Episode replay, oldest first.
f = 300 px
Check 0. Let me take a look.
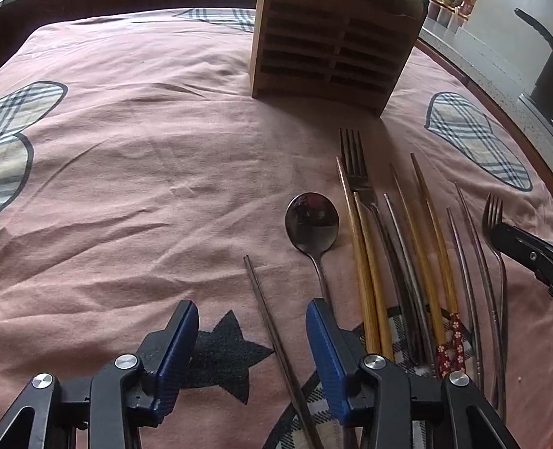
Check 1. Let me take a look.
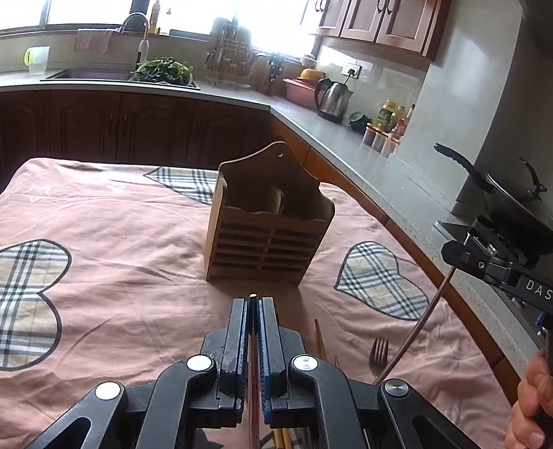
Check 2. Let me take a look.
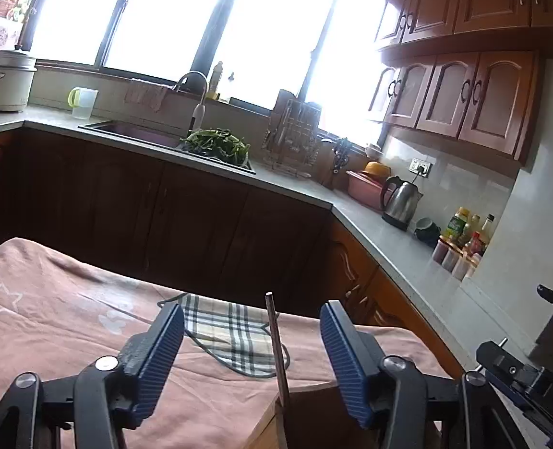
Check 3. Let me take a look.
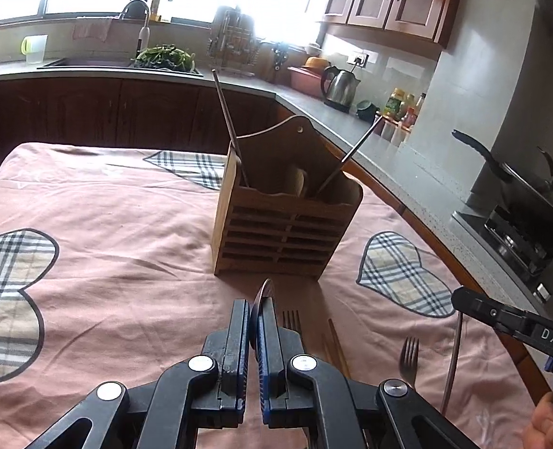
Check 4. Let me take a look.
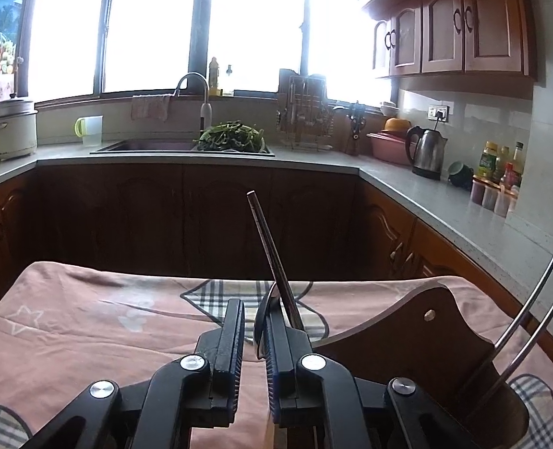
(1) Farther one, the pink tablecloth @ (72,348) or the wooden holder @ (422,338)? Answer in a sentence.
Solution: That's the pink tablecloth.
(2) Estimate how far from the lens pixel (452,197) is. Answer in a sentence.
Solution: I'd estimate 0.923 metres.
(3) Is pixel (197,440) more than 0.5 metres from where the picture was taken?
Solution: No
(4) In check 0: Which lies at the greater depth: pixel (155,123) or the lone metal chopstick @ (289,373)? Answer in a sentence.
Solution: Pixel (155,123), it's more distant.
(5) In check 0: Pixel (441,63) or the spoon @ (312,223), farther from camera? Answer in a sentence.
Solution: Pixel (441,63) is further away.
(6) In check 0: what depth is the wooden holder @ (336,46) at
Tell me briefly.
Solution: Roughly 0.223 metres from the viewpoint.
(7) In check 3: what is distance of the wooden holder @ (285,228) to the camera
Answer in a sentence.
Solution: The camera is 0.320 metres from the wooden holder @ (285,228).
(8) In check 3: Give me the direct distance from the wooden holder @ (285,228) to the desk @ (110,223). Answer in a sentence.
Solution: I get 0.223 metres.
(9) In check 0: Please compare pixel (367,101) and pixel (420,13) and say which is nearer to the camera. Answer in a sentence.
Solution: It looks like pixel (420,13) is nearer.
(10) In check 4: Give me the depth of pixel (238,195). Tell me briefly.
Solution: Approximately 1.162 metres.
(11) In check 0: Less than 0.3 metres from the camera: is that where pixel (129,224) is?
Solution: Yes
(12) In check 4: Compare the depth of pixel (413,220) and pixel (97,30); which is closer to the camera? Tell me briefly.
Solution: Looks like pixel (413,220).
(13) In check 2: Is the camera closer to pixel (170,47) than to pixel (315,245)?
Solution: No
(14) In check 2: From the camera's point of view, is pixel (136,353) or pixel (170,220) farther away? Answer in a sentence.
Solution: I'd go with pixel (170,220).
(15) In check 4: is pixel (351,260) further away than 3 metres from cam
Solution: No
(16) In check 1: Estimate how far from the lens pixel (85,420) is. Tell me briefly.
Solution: Close to 0.045 metres.
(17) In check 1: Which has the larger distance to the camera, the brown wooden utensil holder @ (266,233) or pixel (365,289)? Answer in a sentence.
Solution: Pixel (365,289) is more distant.
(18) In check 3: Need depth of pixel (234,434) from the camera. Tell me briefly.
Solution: Estimated at 0.188 metres.
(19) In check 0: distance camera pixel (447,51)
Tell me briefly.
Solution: Roughly 0.496 metres from the viewpoint.
